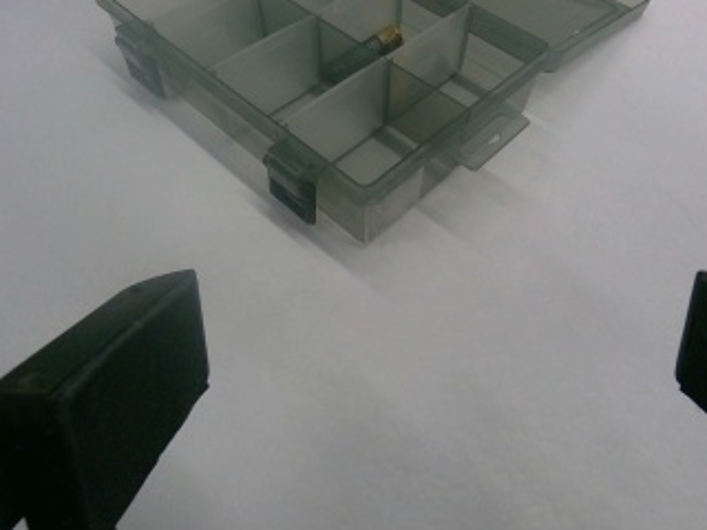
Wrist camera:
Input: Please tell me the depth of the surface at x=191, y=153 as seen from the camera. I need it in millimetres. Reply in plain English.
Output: The range from the camera to the surface at x=191, y=153 is 248 mm.
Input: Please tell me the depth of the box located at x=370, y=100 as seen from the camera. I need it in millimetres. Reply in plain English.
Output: The range from the camera to the box located at x=370, y=100 is 228 mm.
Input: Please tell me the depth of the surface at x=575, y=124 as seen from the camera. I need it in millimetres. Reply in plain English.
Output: The range from the camera to the surface at x=575, y=124 is 252 mm.
